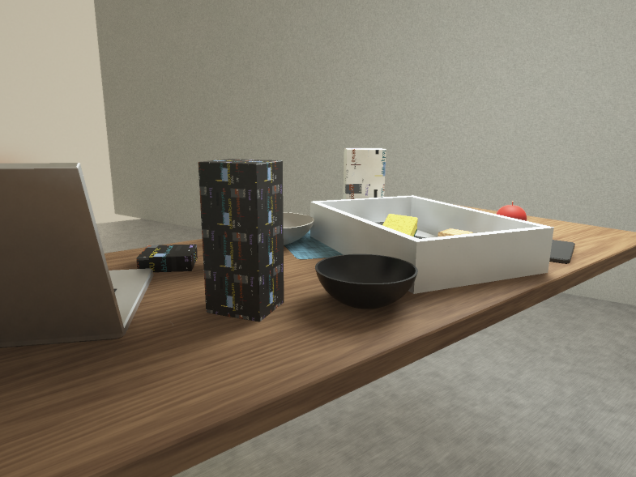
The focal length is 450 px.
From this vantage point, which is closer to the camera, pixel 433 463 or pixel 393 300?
pixel 393 300

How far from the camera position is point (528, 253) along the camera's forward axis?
0.699 m

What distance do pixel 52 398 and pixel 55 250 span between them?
4.97 inches

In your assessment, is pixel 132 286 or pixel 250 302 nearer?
pixel 250 302

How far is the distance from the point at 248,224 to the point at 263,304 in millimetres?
99

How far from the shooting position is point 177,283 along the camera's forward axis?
663 millimetres

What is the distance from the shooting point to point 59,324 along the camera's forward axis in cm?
45.6

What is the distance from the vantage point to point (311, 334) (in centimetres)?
50.0

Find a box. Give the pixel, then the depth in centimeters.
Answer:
(242, 236), 51.2 centimeters

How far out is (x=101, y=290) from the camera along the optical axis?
0.437 metres

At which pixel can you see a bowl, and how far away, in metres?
(365, 274), 0.646 metres

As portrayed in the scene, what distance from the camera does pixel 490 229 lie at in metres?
0.816

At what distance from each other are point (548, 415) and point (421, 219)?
1.091 meters

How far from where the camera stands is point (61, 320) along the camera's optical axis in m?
0.453

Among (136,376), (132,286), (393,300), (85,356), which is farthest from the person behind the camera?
(132,286)

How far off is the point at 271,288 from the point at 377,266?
17.2 cm

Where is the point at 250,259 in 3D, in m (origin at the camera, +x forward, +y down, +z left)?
(0.515, 0.024, 0.077)

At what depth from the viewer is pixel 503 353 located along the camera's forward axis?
6.764 ft

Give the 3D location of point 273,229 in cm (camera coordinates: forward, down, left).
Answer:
(54.0, -1.1, 5.4)
